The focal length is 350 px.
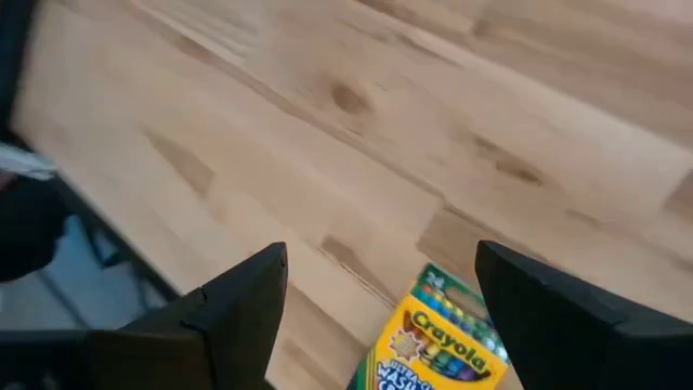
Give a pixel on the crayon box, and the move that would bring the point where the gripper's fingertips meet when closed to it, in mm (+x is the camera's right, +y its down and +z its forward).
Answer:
[449,349], offset (50, 77, 111)

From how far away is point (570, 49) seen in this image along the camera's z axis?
208 mm

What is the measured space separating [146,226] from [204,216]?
3.41 inches

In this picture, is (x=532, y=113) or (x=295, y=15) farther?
(x=295, y=15)

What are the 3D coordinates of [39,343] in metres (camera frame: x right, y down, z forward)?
(-0.032, 0.015, 0.036)

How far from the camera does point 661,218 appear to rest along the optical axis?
197mm

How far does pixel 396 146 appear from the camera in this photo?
256 mm

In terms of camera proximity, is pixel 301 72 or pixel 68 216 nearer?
pixel 301 72

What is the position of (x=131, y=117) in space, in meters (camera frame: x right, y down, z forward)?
(-0.237, -0.085, 0.376)

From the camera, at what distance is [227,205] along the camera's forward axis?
327 mm

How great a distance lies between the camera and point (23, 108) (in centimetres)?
46.5

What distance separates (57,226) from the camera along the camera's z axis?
0.48 metres

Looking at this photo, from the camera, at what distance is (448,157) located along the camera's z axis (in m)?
0.24

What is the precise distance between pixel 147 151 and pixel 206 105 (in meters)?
0.10

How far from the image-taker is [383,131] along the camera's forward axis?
0.850 feet

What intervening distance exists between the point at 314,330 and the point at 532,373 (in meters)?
0.24

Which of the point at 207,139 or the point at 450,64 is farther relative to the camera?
the point at 207,139

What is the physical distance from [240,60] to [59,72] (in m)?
0.28
